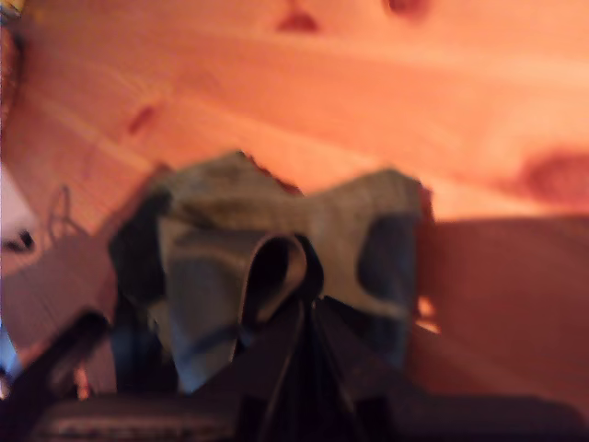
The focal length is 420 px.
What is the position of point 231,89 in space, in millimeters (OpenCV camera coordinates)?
(-38, -73, 232)

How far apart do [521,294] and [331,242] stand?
0.061m

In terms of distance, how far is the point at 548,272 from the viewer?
11.9cm

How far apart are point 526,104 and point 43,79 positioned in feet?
1.492

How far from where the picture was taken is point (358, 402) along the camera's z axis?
0.072 meters

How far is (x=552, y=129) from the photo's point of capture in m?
0.128

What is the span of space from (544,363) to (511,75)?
90 mm

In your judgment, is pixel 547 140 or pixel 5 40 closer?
pixel 547 140

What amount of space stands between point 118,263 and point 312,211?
115 mm

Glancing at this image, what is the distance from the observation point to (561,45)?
0.432ft

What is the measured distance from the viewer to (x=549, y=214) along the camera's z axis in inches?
4.81

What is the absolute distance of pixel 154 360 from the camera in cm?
21.2

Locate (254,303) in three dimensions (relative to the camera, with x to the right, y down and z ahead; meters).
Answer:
(-0.015, 0.026, 0.134)

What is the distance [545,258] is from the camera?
12.0 cm

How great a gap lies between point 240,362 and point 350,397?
25 millimetres

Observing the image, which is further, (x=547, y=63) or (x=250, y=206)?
(x=250, y=206)

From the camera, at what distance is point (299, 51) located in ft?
0.673

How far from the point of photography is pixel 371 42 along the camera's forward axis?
0.179 metres

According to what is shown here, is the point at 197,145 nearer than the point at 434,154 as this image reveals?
No

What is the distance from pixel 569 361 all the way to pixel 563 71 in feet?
0.282

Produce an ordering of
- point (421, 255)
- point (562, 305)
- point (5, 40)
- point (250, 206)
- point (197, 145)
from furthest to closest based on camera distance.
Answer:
point (5, 40), point (197, 145), point (250, 206), point (421, 255), point (562, 305)

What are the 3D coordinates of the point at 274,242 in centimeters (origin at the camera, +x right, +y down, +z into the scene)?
(-0.8, 0.7, 14.0)

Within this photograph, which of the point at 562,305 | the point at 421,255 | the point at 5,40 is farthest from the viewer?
the point at 5,40
